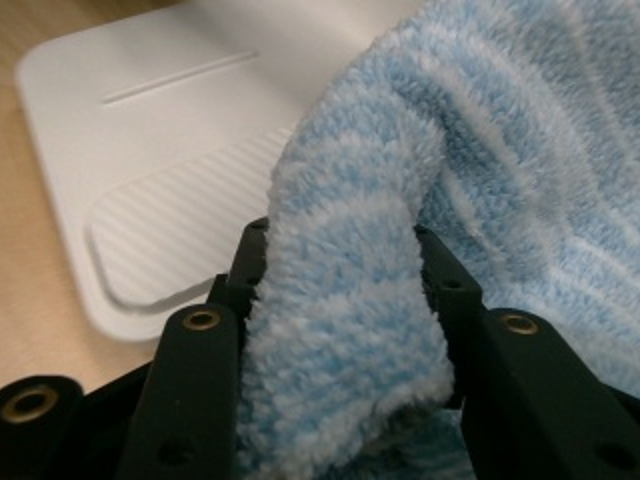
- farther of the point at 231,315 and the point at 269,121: the point at 269,121
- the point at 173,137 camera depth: 15 cm
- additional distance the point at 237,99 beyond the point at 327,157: 8 cm
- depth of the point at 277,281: 8 cm
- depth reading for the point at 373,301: 7 cm
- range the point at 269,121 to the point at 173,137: 4 cm
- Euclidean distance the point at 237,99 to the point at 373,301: 12 cm
